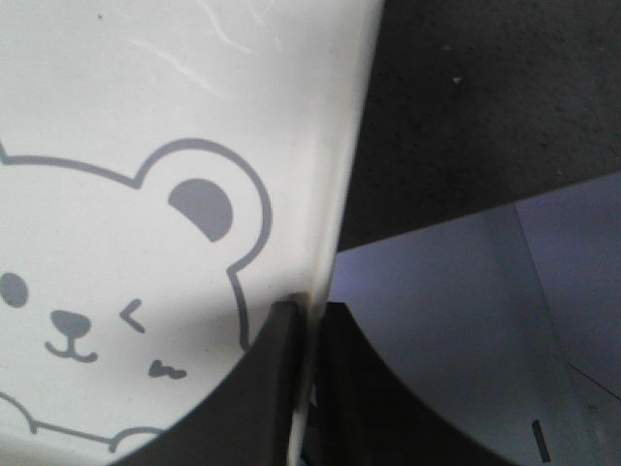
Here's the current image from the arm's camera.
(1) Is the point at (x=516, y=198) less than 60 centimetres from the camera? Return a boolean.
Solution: true
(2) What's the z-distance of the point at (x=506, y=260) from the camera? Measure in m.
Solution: 1.099 metres
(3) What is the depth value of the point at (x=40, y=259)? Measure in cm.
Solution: 13.8 centimetres
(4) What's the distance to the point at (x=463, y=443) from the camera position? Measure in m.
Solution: 0.064 metres
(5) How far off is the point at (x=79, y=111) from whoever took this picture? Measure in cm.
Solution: 12.5 centimetres
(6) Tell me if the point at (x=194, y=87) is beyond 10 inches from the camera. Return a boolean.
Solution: false
